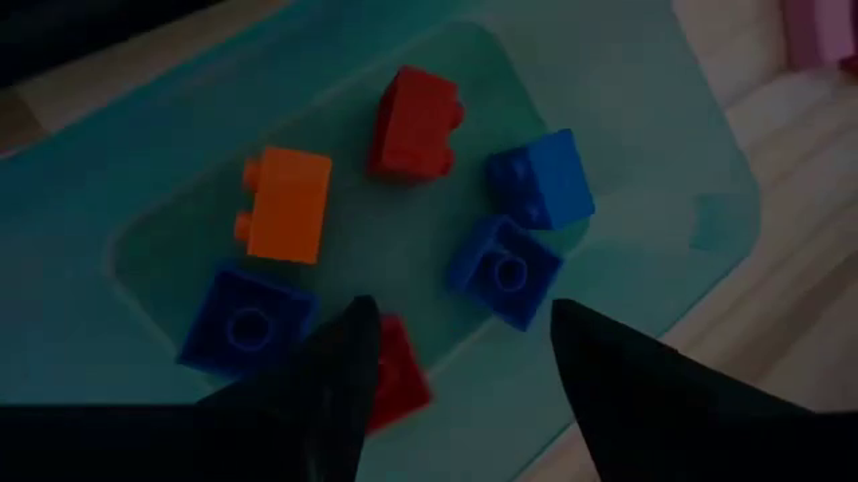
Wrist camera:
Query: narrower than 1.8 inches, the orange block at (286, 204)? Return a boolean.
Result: True
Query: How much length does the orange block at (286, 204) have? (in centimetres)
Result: Maybe 3.1 centimetres.
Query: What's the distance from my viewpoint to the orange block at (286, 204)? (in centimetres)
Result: The depth is 12.3 centimetres.
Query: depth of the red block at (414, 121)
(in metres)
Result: It's roughly 0.133 metres from the lens.
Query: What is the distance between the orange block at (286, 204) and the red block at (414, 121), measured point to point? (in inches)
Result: About 1.8 inches, straight-line.
